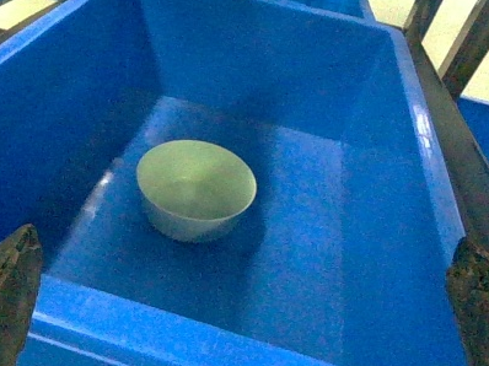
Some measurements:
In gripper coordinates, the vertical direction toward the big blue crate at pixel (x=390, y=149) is down.
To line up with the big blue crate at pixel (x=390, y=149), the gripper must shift right.
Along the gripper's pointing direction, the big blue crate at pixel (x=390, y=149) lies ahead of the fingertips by 316 mm.
